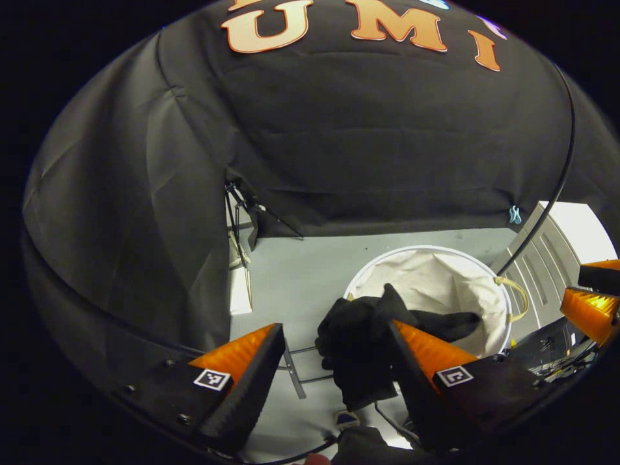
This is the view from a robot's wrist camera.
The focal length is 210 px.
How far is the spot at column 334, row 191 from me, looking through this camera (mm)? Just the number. 842
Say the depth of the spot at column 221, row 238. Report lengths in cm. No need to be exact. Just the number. 86
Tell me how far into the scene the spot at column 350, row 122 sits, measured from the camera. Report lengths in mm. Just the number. 614
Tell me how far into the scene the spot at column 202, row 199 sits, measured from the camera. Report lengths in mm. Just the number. 739
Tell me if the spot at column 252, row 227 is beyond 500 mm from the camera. yep
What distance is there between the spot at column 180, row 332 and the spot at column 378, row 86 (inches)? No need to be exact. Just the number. 47
